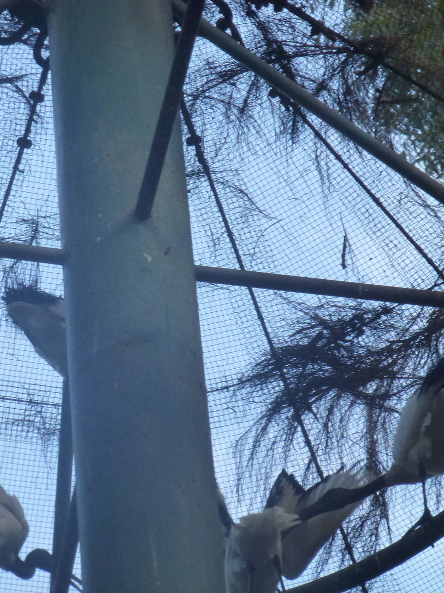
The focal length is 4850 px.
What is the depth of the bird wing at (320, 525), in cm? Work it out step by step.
Opposite edges: (363, 473), (281, 573)
Physical size ≈ 29.4 cm
Size in pixels = √((363 - 281)² + (573 - 473)²) = 129 px
Distance = focal length × physical size / size in pixels = 4850 × 29.4 / 129 = 1105.3 cm
